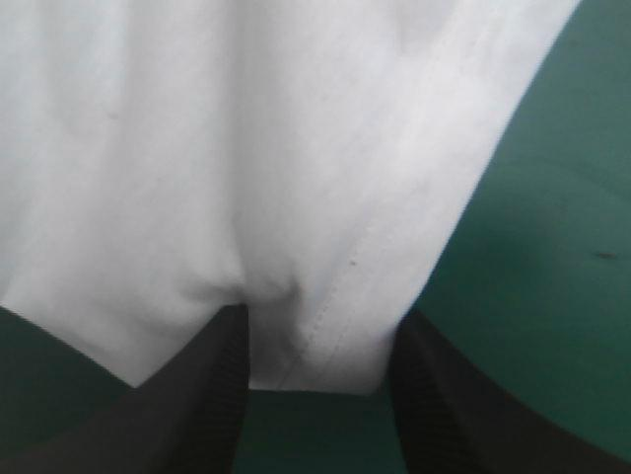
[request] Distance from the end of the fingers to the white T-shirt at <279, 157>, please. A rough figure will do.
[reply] Roughly 2 inches
